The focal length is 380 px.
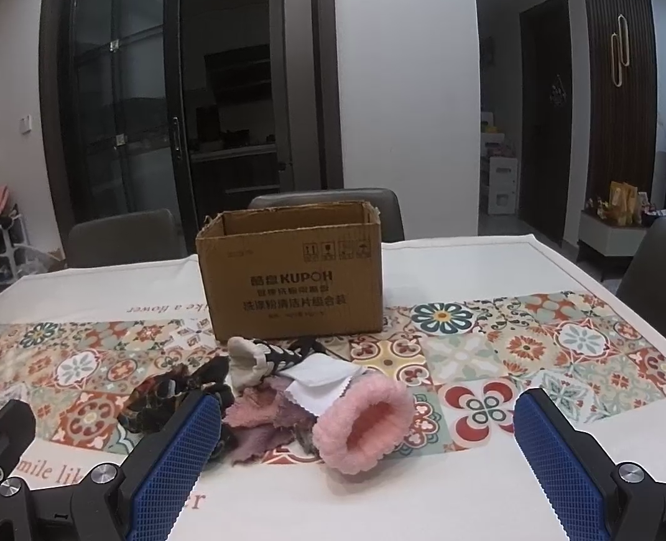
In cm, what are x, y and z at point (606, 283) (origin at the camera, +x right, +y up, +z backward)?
(179.6, -7.5, -206.5)

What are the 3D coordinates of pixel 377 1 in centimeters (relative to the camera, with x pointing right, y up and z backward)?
(15.6, 110.7, -128.7)

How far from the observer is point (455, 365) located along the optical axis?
430 mm

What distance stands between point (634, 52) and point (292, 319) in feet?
9.86

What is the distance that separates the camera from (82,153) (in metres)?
1.68

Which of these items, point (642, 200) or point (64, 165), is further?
point (642, 200)

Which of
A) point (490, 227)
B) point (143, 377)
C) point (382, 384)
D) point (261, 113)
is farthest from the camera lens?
point (261, 113)

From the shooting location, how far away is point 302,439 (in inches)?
13.51

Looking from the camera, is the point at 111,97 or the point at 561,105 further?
the point at 561,105

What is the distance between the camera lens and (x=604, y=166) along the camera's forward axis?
2160 mm

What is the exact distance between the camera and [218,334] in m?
0.51

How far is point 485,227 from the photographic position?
3262 mm

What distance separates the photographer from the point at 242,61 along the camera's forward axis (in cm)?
328.6

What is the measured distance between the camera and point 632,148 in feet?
6.79

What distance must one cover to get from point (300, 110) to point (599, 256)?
83.67 inches

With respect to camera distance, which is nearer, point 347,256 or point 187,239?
point 347,256

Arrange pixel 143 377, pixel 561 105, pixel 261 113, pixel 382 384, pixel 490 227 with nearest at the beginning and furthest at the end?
1. pixel 382 384
2. pixel 143 377
3. pixel 561 105
4. pixel 490 227
5. pixel 261 113

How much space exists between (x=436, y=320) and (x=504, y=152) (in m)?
3.58

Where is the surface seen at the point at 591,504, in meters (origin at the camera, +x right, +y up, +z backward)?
(0.053, -0.049, -0.056)

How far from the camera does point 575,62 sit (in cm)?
210.7

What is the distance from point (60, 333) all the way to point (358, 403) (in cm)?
59.7

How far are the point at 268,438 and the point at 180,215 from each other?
1.66 meters

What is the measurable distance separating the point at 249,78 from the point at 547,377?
3.76m
